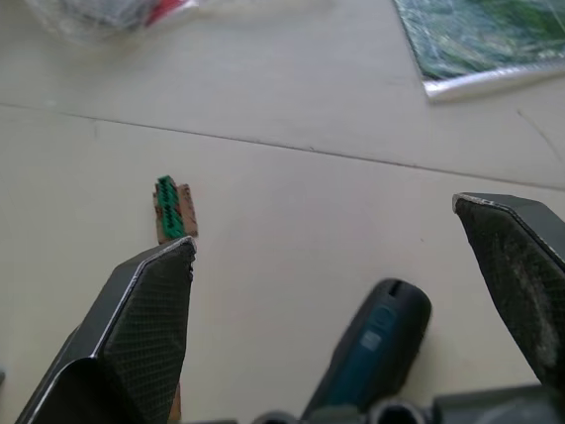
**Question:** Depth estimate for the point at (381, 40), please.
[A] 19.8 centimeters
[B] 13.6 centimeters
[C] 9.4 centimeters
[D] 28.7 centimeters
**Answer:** D

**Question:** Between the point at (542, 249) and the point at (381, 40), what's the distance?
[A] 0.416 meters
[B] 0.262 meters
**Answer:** B

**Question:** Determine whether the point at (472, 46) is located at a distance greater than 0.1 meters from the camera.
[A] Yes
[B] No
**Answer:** A

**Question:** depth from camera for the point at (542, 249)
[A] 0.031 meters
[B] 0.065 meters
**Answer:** B

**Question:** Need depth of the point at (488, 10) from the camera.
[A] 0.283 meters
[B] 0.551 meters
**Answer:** A

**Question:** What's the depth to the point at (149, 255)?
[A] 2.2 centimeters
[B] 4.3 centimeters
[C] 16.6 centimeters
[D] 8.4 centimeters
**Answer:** D

